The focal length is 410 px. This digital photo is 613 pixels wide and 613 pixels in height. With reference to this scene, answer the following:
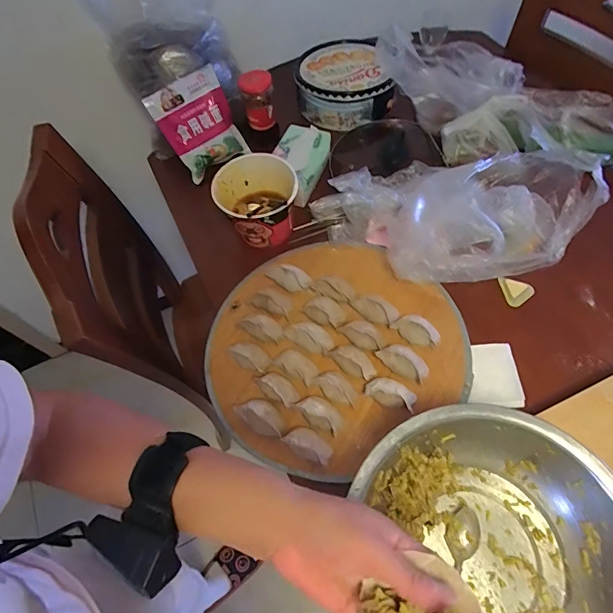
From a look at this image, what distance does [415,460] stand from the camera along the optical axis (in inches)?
19.92

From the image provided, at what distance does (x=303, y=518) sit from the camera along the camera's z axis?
273mm

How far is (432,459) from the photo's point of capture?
50.6 cm

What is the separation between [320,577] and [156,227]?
1.13 metres

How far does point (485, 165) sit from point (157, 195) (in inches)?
33.82

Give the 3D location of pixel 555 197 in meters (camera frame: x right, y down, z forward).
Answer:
(0.416, -0.181, 0.685)

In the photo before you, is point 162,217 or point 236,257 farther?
point 162,217

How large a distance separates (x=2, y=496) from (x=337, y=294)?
496 mm

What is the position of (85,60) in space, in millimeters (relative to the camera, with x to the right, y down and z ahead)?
(-389, -433, 722)

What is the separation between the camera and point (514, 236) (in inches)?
24.76

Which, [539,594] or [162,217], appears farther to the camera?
[162,217]

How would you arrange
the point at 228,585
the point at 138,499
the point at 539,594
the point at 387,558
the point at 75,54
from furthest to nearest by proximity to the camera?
the point at 228,585
the point at 75,54
the point at 539,594
the point at 138,499
the point at 387,558

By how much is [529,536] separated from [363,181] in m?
0.54

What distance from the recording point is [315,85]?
82.8 centimetres

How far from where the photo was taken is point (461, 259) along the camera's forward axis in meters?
0.63

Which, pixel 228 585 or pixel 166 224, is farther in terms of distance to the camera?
pixel 166 224

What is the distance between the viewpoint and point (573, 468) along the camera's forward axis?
1.499 ft

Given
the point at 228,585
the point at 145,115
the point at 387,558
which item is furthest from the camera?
the point at 228,585

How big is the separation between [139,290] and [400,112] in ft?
2.30

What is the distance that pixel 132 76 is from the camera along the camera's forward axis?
70.4 cm

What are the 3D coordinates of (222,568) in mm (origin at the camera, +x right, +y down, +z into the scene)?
(-224, 703, 1101)

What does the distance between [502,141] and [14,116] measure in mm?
1048

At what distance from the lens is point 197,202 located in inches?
32.26
